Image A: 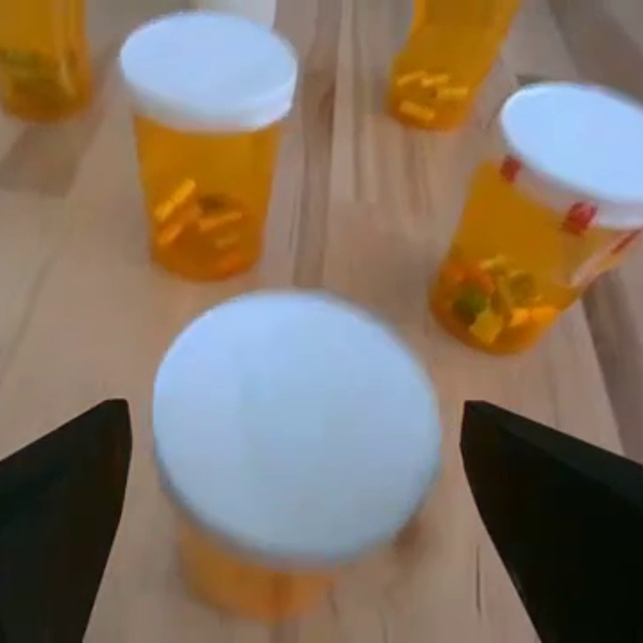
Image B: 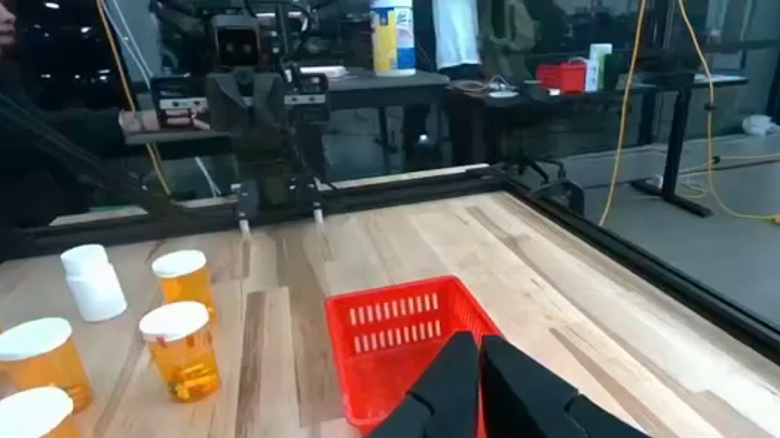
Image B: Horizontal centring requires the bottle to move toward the right.
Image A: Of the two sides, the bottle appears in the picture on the right.
